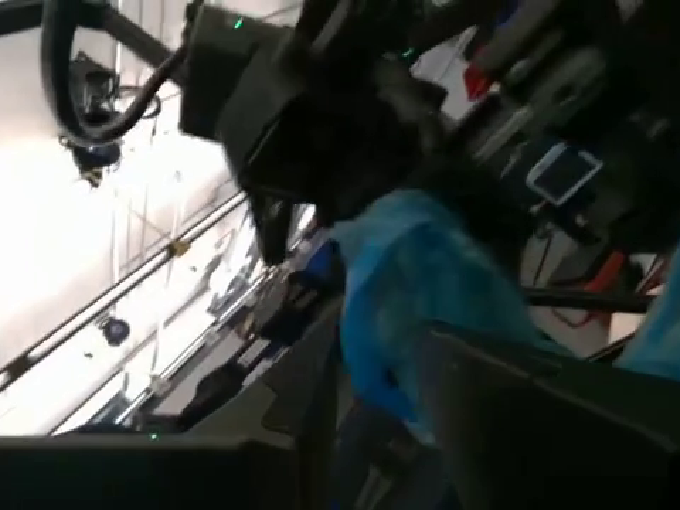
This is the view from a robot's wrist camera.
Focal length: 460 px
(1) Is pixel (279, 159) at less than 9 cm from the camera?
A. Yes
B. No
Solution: B.
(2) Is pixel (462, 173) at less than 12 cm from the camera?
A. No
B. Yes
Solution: A.
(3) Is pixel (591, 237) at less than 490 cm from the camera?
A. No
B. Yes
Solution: B.
